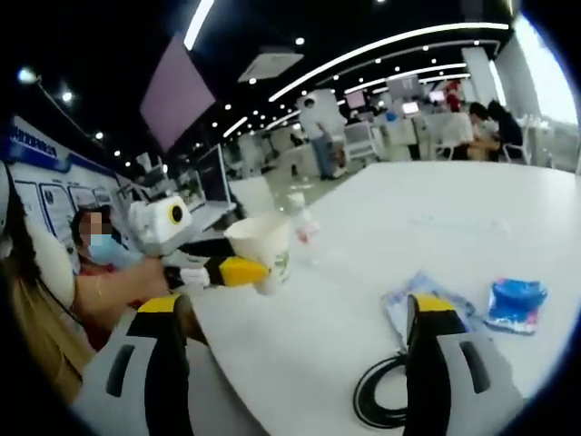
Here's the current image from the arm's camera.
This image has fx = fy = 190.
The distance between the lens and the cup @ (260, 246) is 7.2 inches.
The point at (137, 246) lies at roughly 7.3 inches from the camera.
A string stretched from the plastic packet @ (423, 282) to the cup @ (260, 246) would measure 11.1 inches.
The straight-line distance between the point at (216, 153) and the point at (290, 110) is 190.8 inches.
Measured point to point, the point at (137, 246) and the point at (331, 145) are 142.2 inches apart.
